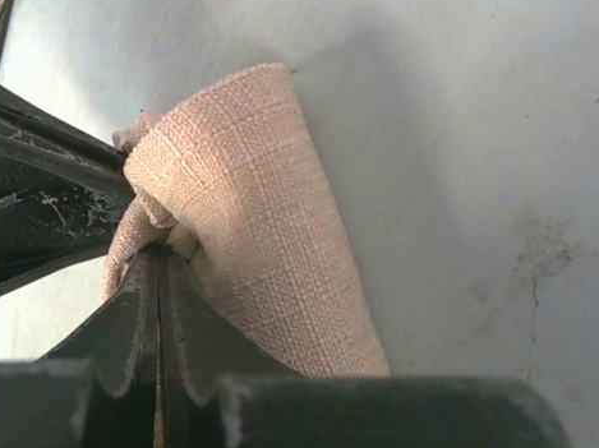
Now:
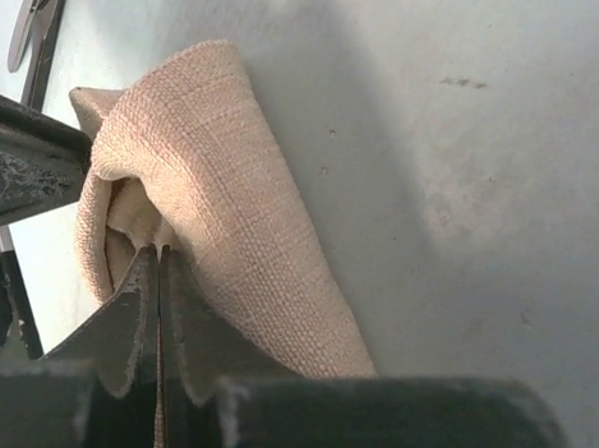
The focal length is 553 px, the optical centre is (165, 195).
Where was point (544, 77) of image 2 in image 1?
[333, 62]
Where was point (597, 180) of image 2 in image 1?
[368, 125]
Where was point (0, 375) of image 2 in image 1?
on the gripper
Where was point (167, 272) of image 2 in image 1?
on the gripper
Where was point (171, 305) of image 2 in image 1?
on the gripper
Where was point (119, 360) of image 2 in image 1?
on the gripper
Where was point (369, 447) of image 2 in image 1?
on the gripper
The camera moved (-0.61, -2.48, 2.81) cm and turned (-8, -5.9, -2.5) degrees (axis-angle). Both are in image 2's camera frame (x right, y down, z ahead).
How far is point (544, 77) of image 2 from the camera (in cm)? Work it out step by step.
Same point in image 1: (333, 62)
Lens distortion: small
With the camera's turn undone = (333, 62) rotated by (8, 5.9, 2.5) degrees = (415, -21)
Disparity in x = 415 − 544 = -129 px
Pixels from centre = 415 − 165 = 250 px
Depth = (focal length × move right − pixels from centre × move ahead) / disparity = (553 × (-0.61) − 250 × 2.81) / (-129) = (-337.33 − 702.5) / (-129) = -1039.83 / (-129) = 8.1 cm
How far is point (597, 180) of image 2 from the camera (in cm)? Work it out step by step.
Same point in image 1: (368, 125)
Lens distortion: too large to triangulate
Estimated depth ≈ 7.4 cm
